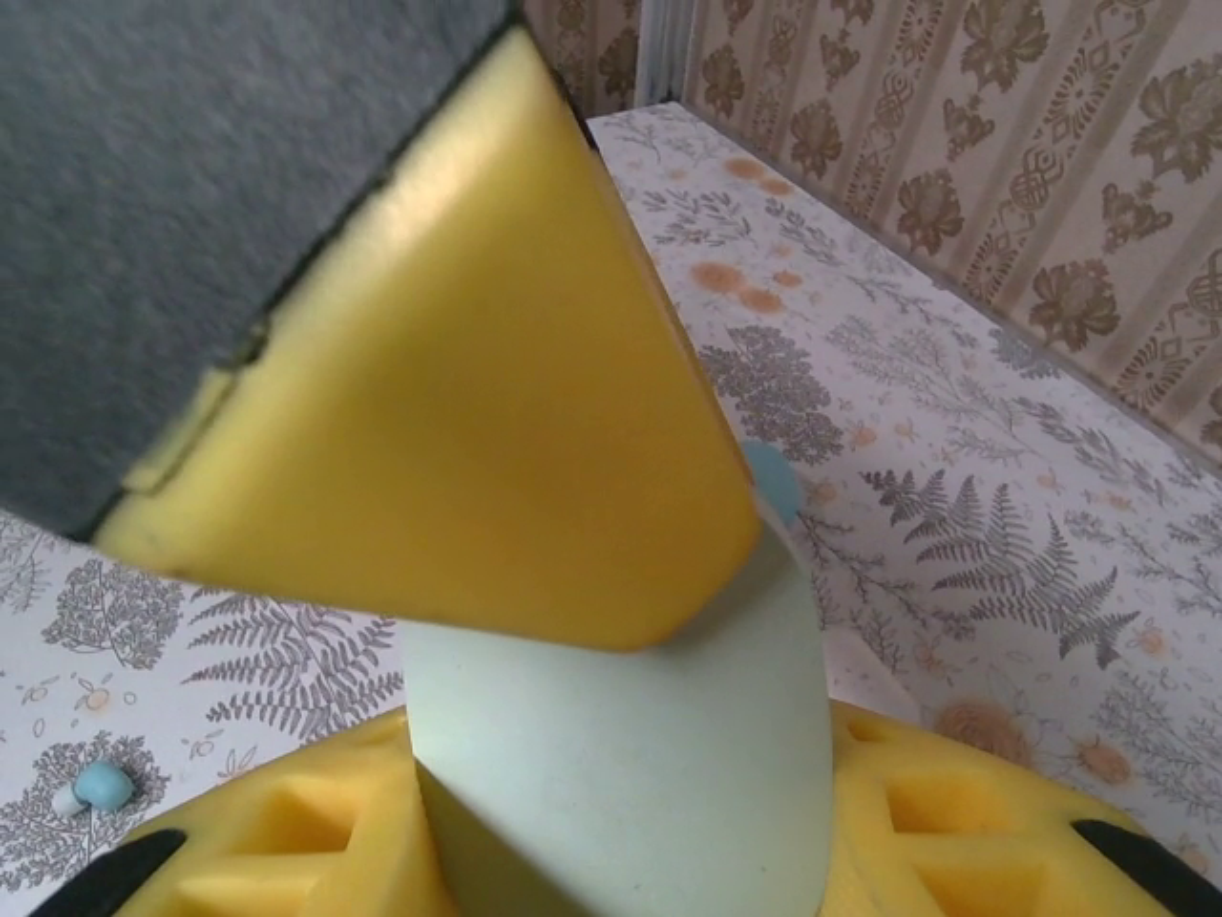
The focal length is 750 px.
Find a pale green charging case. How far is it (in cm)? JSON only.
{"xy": [631, 765], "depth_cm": 7.0}
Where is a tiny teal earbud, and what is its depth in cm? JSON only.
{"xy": [105, 786], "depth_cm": 29.8}
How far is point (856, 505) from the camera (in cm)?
42.9
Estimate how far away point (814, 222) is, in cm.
63.5
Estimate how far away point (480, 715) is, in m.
0.071
